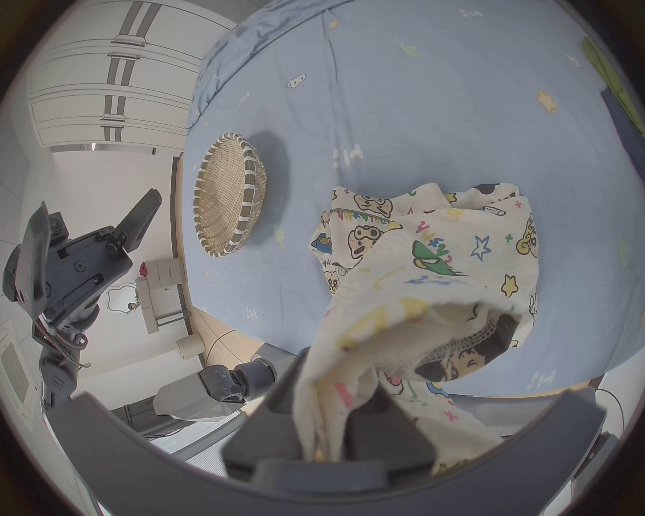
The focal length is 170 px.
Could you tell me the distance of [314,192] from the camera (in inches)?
11.12

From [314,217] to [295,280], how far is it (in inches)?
4.78

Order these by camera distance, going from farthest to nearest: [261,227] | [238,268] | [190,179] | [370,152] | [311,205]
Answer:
[190,179]
[238,268]
[261,227]
[311,205]
[370,152]

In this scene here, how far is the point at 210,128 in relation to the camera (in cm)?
51.3

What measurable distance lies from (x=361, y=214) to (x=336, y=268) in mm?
93

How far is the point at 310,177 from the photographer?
0.282 m

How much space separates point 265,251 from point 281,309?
0.128m

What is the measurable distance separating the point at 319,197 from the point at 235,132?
38.6 cm

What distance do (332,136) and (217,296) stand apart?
1.882 feet

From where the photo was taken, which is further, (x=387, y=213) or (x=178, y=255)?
(x=178, y=255)

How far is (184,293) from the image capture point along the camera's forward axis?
2331mm

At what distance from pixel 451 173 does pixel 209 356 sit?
3.048 m

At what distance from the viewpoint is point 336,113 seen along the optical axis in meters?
0.242

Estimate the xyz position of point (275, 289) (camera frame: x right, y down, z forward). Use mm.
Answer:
(-97, 67, 361)

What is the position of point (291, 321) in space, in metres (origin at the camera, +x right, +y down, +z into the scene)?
(-0.063, 0.132, 0.346)

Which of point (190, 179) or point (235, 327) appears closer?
point (235, 327)

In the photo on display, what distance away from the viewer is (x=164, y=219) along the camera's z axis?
210.2 centimetres

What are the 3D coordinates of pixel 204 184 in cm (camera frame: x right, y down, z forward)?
(-33.0, -20.5, 41.1)

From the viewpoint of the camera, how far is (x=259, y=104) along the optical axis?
34.5 cm

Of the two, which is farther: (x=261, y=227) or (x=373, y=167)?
(x=261, y=227)

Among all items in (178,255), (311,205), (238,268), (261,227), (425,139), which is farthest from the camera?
(178,255)

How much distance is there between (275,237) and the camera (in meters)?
0.343

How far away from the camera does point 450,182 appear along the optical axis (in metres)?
0.174
